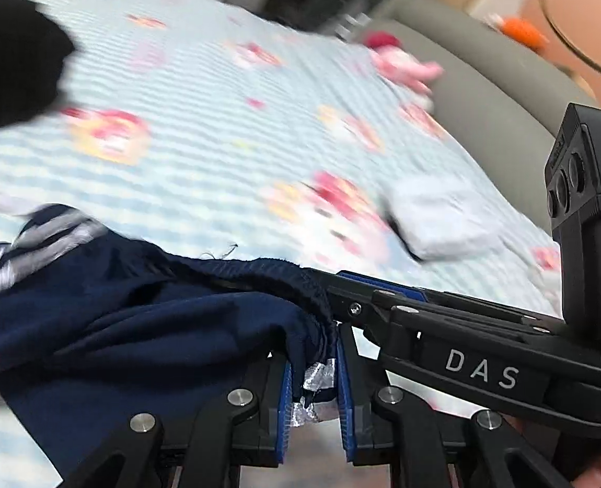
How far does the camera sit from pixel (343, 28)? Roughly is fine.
Estimated at 133 centimeters.
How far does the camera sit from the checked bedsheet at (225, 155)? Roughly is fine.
Estimated at 40 centimeters.
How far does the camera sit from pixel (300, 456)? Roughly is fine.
Estimated at 20 centimeters.
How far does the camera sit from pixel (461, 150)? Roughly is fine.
Estimated at 82 centimeters.
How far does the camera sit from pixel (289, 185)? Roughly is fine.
Estimated at 43 centimeters.
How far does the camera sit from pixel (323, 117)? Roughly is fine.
Estimated at 66 centimeters.
